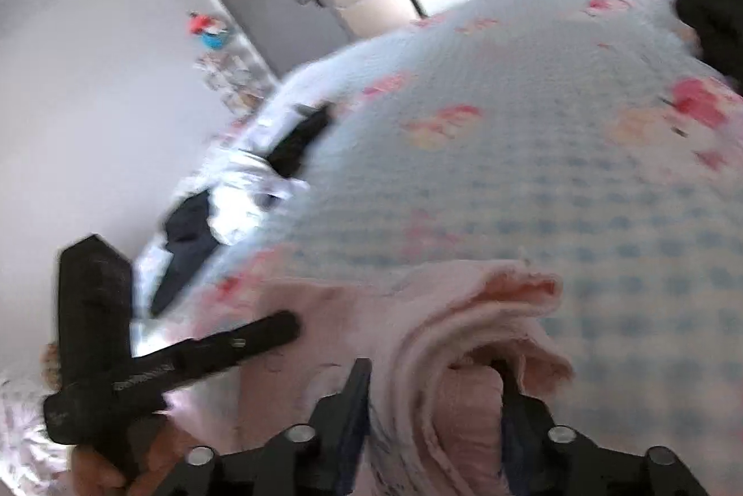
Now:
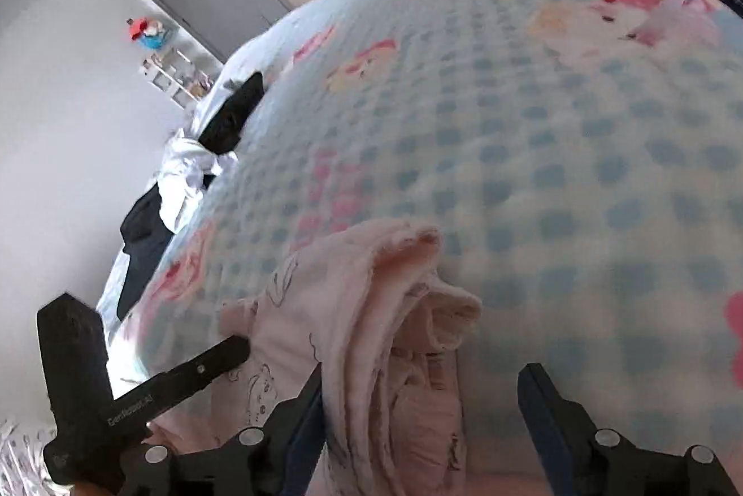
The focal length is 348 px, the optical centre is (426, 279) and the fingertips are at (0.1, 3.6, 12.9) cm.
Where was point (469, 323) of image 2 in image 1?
[562, 383]
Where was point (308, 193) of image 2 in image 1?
[401, 248]
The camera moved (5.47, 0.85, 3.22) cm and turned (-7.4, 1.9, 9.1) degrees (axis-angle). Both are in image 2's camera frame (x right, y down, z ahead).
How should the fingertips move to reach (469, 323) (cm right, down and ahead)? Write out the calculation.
In image 1: (562, 383)
Lens distortion: too large to triangulate
Depth by eye ≈ 12.6 cm
Right of the camera = (x - centre x) · depth / focal length = (469 - 426) · 12.6 / 348 = 1.6 cm
Down from the camera = (y - centre y) · depth / focal length = (323 - 279) · 12.6 / 348 = 1.6 cm
From the fingertips = (right, down, depth) - fingertips = (1.6, 1.6, 12.6) - (0.1, 3.6, 12.9) = (1.5, -2.0, -0.3) cm
Between the fingers? no
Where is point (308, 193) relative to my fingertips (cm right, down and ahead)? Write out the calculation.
In image 1: (401, 248)
Lens distortion: too large to triangulate
Depth by eye ≈ 25.9 cm
Right of the camera ≈ -9.3 cm
Down from the camera ≈ -6.8 cm
From the fingertips = (right, down, depth) - fingertips = (-9.3, -6.8, 25.9) - (0.1, 3.6, 12.9) = (-9.4, -10.4, 13.0) cm
Between the fingers? no
